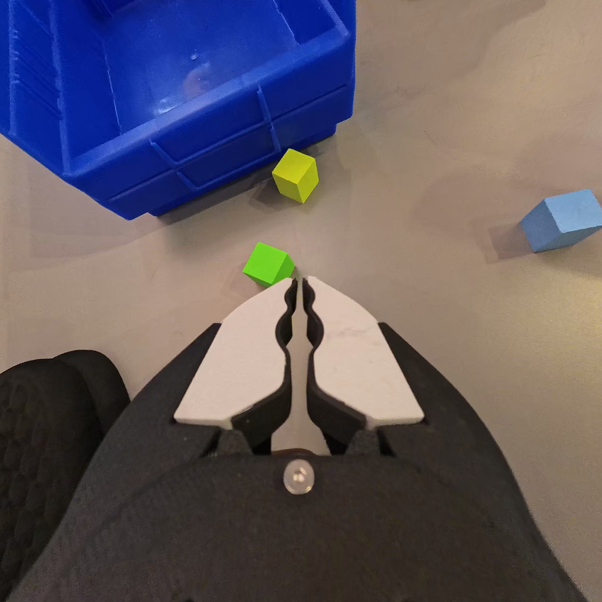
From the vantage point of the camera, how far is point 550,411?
148mm

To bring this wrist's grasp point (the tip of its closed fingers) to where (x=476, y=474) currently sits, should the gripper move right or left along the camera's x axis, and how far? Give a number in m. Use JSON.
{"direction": "right", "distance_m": 0.037}

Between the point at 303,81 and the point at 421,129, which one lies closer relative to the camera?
the point at 303,81

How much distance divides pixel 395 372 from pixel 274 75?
0.599 feet

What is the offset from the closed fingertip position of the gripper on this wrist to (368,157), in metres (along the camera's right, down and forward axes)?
(0.058, -0.112, 0.073)

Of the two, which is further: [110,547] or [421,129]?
[421,129]

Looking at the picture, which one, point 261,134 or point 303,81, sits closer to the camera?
point 303,81

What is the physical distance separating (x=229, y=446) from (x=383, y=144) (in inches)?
9.70

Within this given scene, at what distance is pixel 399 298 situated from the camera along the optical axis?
18.1cm

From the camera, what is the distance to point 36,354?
228mm

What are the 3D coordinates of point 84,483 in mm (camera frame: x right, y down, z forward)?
(-44, 37, 51)

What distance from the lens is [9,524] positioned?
15.0 cm

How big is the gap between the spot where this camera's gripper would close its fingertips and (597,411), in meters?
0.18

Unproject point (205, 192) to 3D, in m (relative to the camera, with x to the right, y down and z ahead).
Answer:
(-0.089, -0.101, 0.235)

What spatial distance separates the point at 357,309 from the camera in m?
0.10

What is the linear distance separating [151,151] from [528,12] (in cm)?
34.1

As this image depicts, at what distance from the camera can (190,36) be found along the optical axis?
256 millimetres

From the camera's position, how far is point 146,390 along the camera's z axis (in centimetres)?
7.0

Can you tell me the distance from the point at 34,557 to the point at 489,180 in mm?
379

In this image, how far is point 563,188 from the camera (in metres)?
0.18

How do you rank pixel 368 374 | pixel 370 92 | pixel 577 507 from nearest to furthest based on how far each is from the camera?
pixel 368 374 < pixel 577 507 < pixel 370 92

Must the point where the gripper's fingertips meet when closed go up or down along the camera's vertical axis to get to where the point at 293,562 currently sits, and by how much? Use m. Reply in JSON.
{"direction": "down", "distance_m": 0.051}

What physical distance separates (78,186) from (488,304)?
28.7cm

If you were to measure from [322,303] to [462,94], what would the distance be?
243 millimetres

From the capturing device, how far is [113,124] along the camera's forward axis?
23.6 cm

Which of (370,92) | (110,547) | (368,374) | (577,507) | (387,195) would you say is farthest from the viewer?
(370,92)

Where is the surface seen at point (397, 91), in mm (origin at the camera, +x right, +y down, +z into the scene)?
(87, -189, 227)
